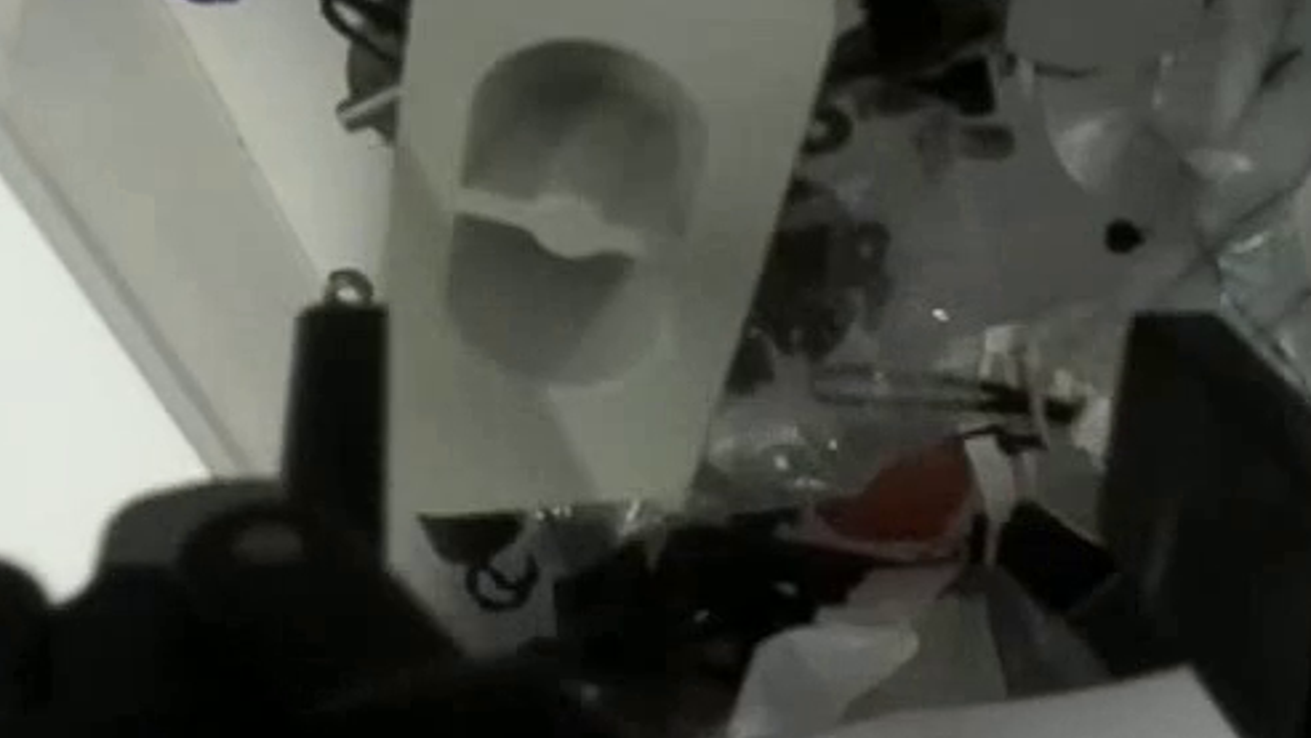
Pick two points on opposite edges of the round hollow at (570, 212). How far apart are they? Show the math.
Real span ≈ 2.0 cm
Edge pixels: (472, 197), (681, 229)
Span in pixels = √((681 - 472)² + (229 - 197)²) = 211 px
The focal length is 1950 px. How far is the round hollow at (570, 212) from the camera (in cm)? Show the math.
Depth = focal length × real span / span in pixels = 1950 × 2.0 / 211 = 18.5 cm
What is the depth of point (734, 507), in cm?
21.7
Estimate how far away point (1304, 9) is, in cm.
16.9
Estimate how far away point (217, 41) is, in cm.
19.0
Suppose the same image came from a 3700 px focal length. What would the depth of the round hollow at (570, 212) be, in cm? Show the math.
Depth = focal length × real span / span in pixels = 3700 × 2.0 / 211 = 35.1 cm
